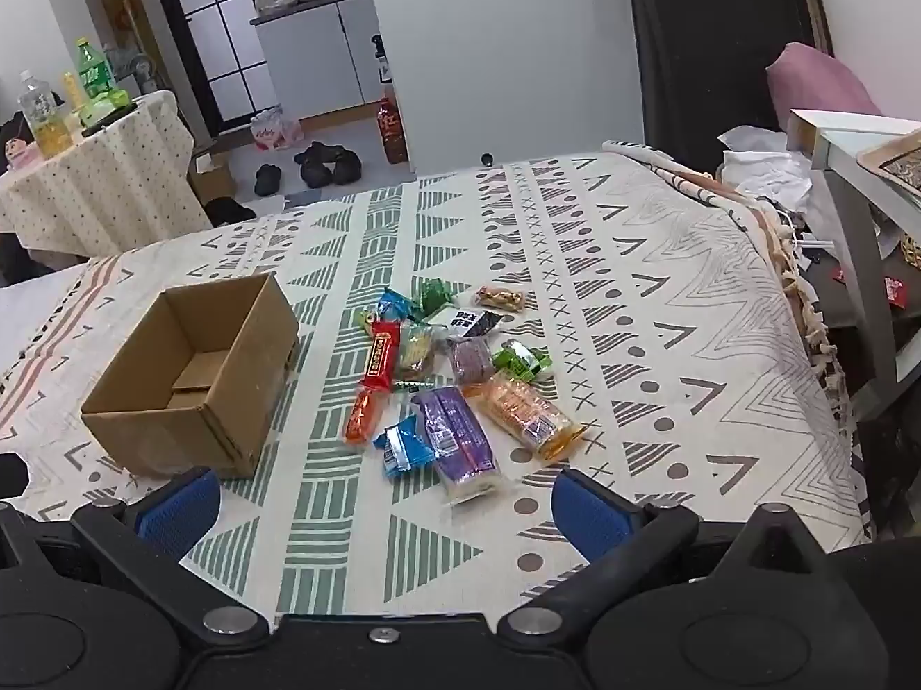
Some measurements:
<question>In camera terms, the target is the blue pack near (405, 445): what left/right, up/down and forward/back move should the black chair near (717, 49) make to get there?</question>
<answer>521 mm left, 555 mm down, 199 mm back</answer>
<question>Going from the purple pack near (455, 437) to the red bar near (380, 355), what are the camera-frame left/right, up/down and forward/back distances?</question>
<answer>59 mm left, 63 mm up, 78 mm forward</answer>
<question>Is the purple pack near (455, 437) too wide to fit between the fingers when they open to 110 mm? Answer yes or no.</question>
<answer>No</answer>
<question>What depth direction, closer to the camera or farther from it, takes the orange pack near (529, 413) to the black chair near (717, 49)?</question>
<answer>Farther</answer>
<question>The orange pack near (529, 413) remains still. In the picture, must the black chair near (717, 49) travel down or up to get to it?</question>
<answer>Down</answer>
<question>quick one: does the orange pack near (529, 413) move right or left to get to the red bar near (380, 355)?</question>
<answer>Left</answer>
